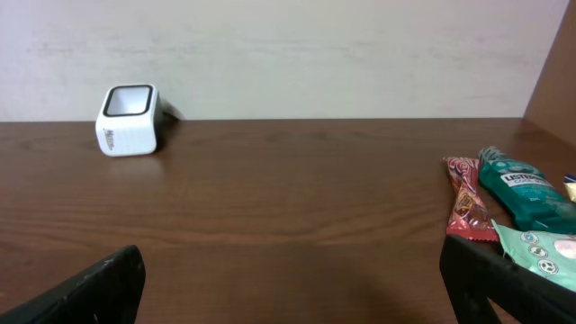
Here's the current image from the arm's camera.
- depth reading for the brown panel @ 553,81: 55.7 cm
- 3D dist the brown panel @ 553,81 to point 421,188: 40.5 cm
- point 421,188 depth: 41.0 cm
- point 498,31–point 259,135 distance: 48.6 cm
